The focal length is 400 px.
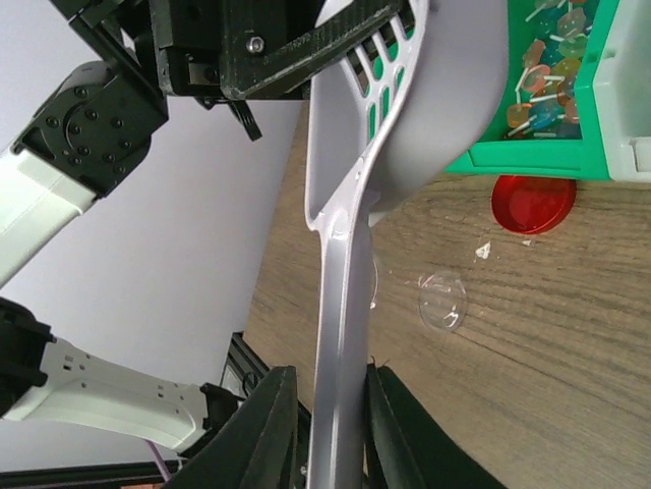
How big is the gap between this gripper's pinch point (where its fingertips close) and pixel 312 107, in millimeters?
112

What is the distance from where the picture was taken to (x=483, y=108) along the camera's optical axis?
7.6cm

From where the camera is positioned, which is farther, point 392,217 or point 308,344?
point 308,344

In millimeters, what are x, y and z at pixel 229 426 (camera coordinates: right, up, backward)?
(-15, -30, -64)

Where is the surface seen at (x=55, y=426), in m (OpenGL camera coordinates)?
(-0.467, -0.316, -0.684)

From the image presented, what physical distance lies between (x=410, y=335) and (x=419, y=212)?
0.132 metres

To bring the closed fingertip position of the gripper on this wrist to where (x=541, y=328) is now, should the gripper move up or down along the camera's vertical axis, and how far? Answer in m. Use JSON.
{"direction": "down", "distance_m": 0.029}

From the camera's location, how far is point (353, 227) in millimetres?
89

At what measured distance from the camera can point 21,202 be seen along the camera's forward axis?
25.5 cm

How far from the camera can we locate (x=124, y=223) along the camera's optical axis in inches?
27.98

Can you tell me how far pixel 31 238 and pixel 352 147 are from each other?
0.249 metres

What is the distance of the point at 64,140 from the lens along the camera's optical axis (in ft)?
0.783

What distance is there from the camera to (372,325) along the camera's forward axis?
46.3 centimetres

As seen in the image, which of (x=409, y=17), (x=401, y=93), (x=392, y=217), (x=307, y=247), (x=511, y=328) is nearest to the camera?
(x=401, y=93)

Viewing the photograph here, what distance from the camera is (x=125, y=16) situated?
0.237m

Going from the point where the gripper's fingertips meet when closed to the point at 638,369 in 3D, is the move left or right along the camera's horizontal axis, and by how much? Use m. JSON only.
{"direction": "right", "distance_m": 0.191}

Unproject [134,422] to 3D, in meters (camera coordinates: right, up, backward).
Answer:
(-0.201, -0.190, -0.420)

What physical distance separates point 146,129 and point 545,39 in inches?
12.85

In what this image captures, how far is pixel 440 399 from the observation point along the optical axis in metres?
0.360

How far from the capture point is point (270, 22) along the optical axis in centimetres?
16.5

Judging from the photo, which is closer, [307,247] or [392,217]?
[392,217]

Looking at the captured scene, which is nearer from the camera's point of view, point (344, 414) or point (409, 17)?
point (344, 414)

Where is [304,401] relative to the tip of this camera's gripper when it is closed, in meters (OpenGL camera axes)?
(-0.028, -0.185, -0.457)

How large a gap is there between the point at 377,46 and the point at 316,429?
0.129 meters

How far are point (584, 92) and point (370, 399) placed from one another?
23.5cm

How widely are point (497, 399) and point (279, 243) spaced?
49.0 cm

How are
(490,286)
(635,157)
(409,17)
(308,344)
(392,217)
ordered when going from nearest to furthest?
1. (409,17)
2. (635,157)
3. (490,286)
4. (392,217)
5. (308,344)
